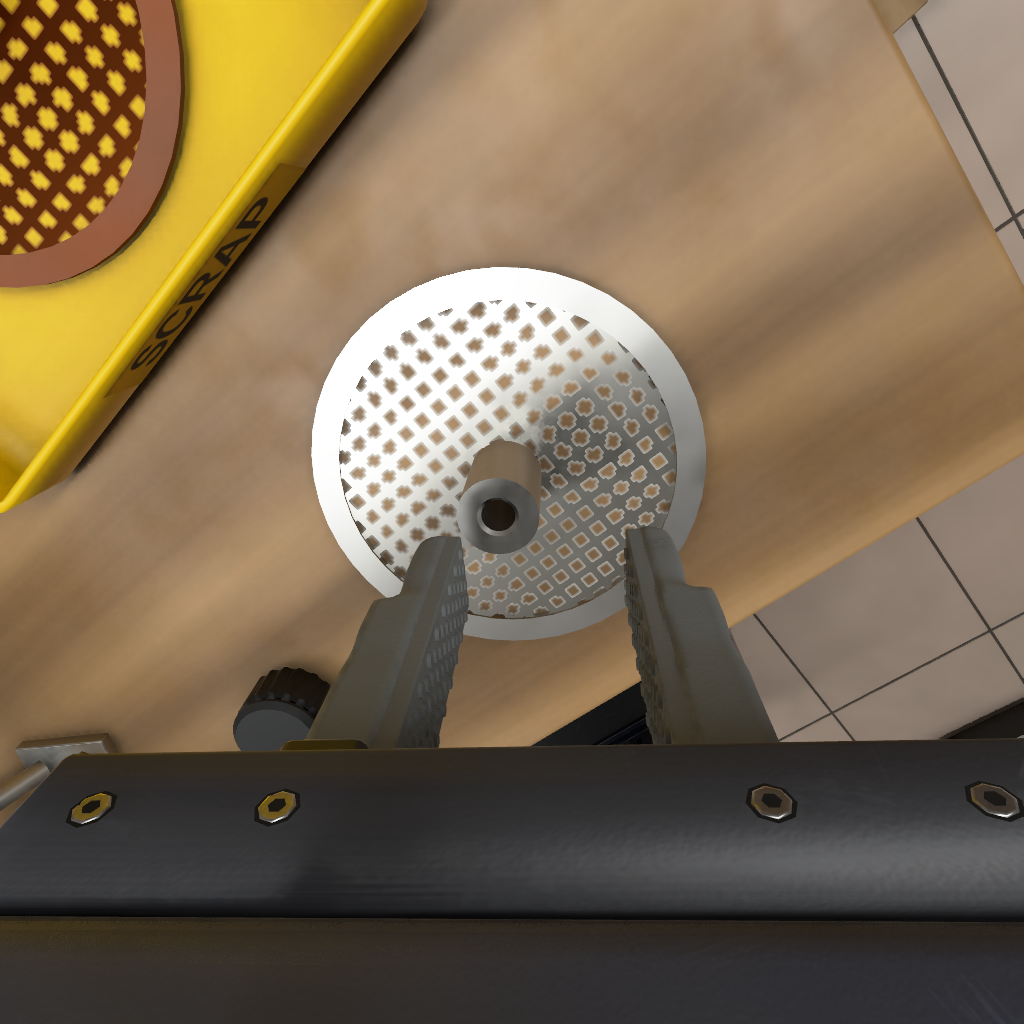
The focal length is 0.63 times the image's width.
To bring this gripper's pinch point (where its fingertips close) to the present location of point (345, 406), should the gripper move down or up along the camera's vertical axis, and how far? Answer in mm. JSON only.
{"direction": "up", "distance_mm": 45}

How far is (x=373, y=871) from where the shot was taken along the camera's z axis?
0.06 meters

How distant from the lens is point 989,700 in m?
1.20

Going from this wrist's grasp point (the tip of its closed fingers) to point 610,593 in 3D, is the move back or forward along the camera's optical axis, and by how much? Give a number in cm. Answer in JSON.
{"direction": "forward", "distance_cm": 5.6}

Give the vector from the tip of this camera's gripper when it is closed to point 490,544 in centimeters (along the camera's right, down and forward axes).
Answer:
(-1.4, -0.5, 1.6)

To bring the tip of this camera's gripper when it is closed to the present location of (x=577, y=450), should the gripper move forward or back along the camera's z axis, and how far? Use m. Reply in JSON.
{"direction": "forward", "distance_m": 0.037}

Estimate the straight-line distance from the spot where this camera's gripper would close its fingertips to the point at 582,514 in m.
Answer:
0.05

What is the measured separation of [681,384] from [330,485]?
0.11 m

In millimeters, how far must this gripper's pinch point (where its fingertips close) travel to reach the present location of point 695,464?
66

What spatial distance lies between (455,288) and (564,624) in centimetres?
11.3

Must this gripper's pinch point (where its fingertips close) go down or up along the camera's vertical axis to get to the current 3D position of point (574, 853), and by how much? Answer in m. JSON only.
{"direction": "down", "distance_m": 0.018}

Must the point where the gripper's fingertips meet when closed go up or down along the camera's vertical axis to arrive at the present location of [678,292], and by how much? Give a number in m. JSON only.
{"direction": "up", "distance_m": 0.074}

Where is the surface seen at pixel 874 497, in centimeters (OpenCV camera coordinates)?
(11.1, -0.4, 20.3)

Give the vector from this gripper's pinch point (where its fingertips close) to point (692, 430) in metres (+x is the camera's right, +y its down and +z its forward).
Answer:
(0.045, -0.038, 0.032)

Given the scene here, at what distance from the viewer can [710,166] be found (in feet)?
0.56

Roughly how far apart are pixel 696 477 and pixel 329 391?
4.45 inches

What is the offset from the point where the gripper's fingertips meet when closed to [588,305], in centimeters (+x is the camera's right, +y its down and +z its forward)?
(1.3, -7.1, 2.0)

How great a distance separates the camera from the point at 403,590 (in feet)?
0.45

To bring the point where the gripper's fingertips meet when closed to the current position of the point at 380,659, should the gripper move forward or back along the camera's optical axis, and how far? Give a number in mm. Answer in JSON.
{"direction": "back", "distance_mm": 49}

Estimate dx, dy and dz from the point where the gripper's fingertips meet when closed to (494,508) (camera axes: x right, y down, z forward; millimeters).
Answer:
(-13, -15, 28)
